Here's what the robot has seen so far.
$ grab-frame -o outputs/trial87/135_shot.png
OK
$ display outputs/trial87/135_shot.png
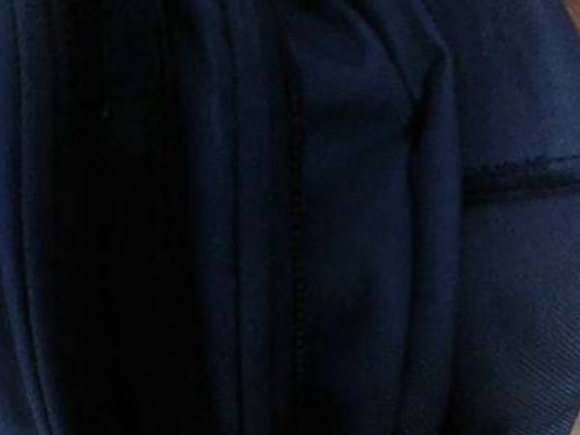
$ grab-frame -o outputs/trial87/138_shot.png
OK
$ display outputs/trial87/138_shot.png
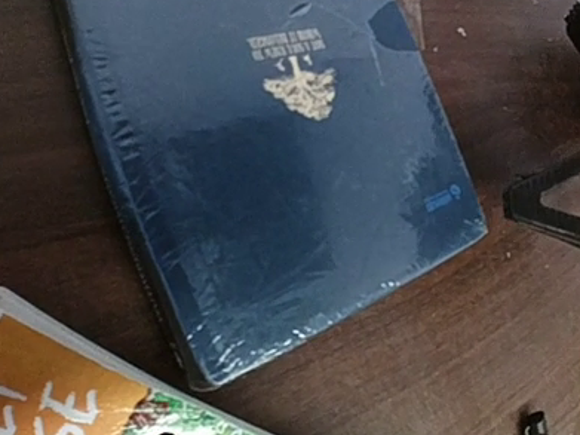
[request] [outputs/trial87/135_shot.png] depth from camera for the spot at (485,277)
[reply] About 0.088 m.
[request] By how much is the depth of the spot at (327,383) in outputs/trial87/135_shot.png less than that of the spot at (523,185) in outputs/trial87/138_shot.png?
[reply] 0.122 m.
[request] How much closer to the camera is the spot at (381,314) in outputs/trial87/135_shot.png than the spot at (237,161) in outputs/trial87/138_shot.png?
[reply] 0.087 m.
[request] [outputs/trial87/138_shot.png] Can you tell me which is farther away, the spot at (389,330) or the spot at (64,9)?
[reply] The spot at (389,330).
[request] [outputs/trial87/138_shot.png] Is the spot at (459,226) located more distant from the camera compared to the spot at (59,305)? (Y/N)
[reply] Y.
